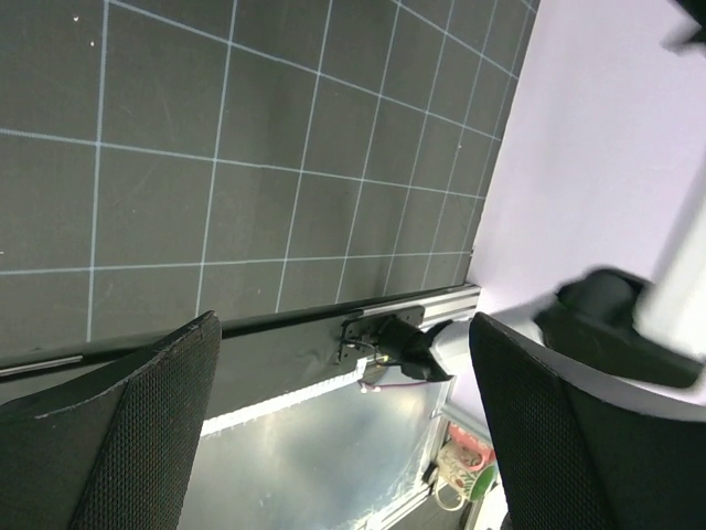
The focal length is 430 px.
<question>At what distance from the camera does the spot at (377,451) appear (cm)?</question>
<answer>85.0 cm</answer>
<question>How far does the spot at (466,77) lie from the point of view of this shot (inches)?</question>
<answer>26.3 in</answer>
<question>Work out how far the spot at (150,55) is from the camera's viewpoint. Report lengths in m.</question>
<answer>0.359 m</answer>
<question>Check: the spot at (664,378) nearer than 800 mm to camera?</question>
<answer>Yes</answer>
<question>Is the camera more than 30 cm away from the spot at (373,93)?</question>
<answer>Yes</answer>
